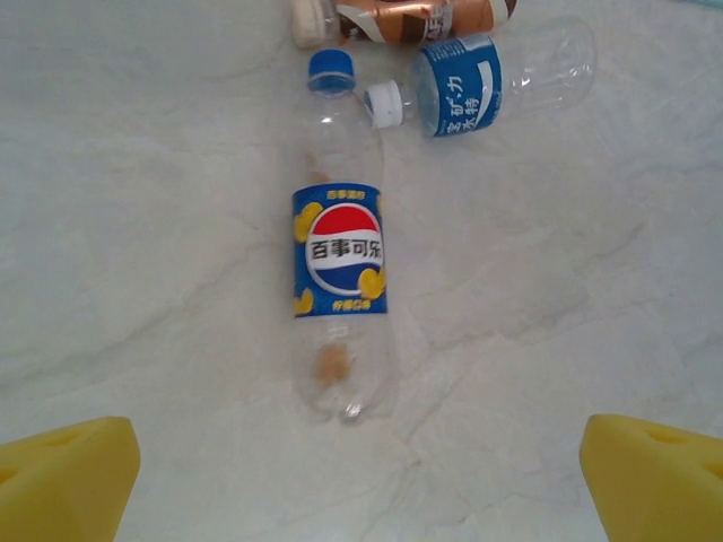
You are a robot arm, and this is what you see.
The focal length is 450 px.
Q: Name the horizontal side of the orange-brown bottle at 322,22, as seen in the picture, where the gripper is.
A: Right
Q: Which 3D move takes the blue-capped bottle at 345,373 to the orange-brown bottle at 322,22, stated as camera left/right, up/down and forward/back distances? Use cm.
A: Left by 1.5 cm, then up by 24.0 cm, then back by 0.4 cm
